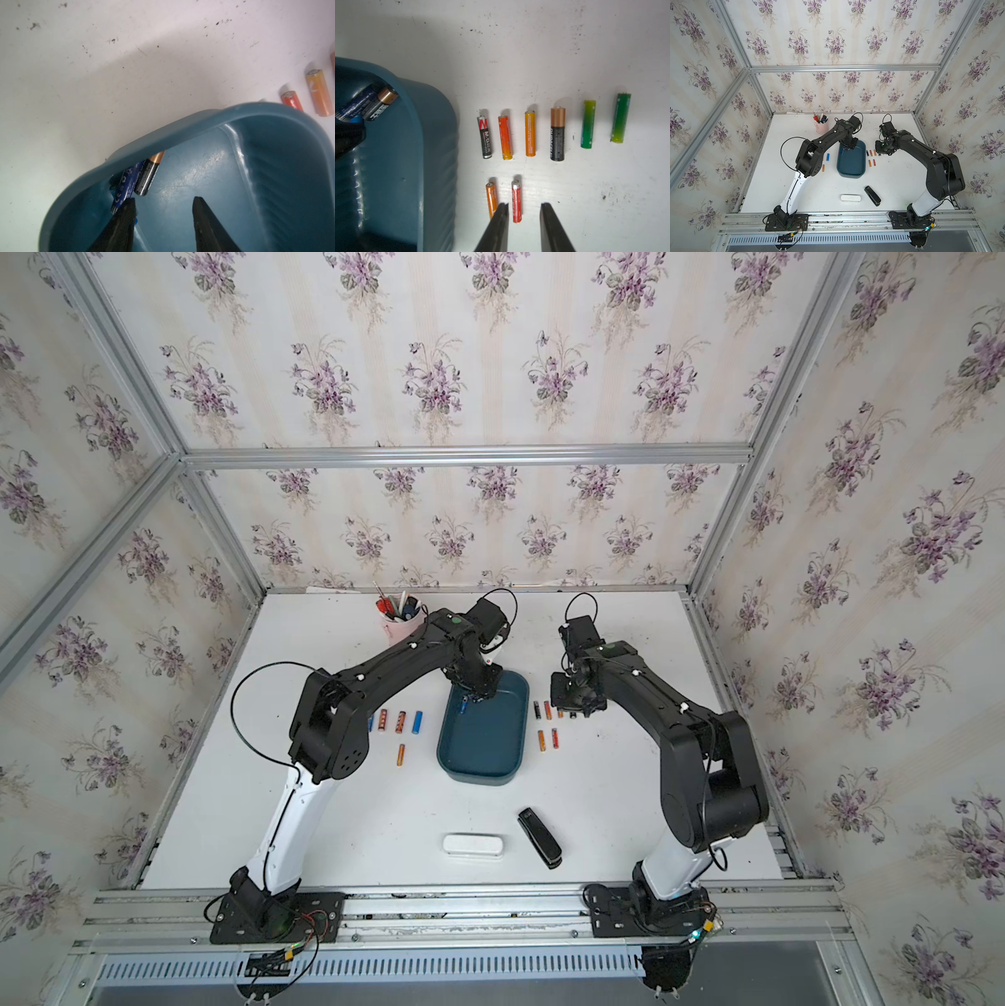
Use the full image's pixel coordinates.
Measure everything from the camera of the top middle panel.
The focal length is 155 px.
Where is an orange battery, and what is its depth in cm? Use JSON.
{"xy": [491, 197], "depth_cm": 16.9}
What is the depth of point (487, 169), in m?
0.175
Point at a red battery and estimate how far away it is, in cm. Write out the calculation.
Location: (516, 200)
Edge pixels: (516, 179), (517, 222)
Size in pixels = √((517 - 516)² + (222 - 179)²) = 43 px
True size ≈ 4.6 cm
Distance from the camera = focal length · true size / size in pixels = 155 · 4.6 / 43 = 16.6 cm
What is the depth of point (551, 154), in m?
0.151
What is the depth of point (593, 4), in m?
0.137
